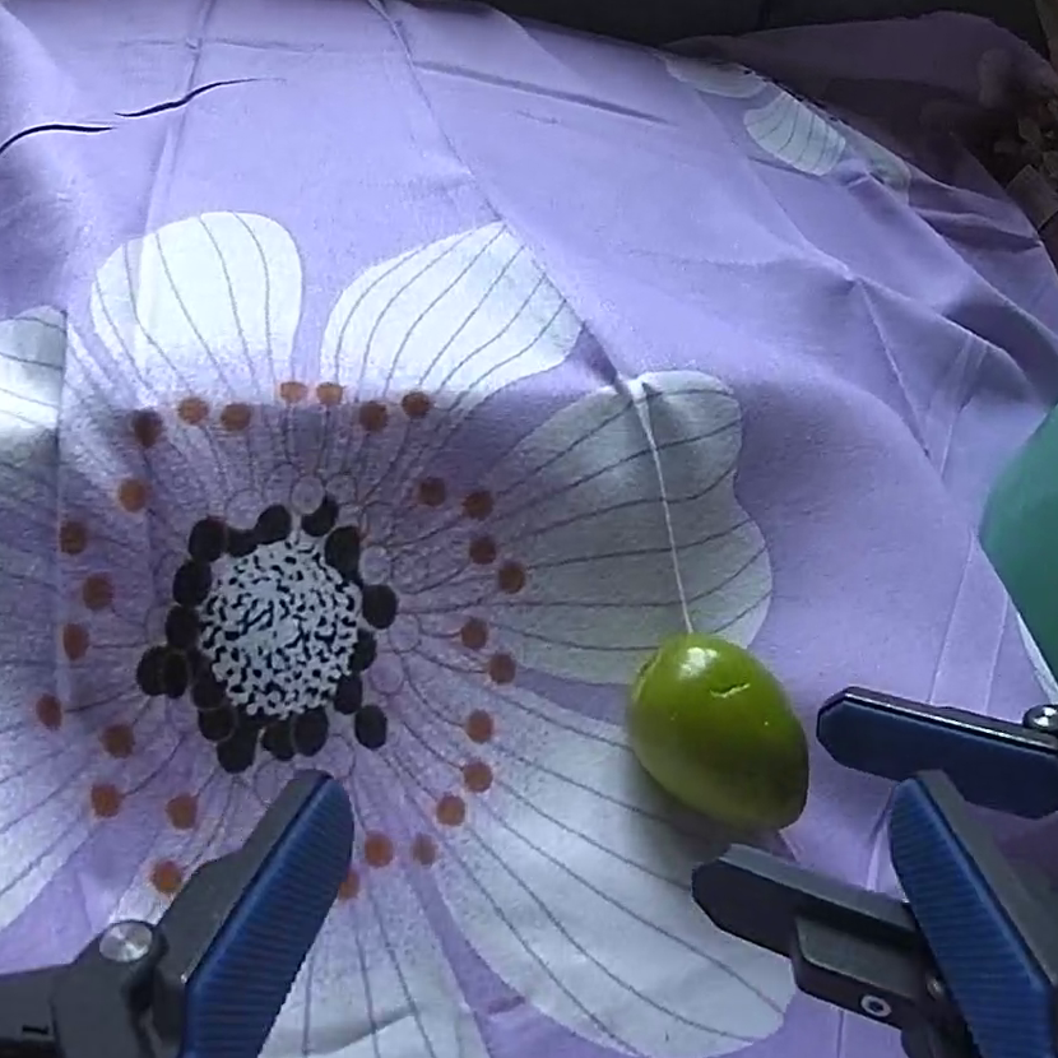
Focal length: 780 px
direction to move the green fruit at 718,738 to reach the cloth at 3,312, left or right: left
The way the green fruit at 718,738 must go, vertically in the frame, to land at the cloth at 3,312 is up.
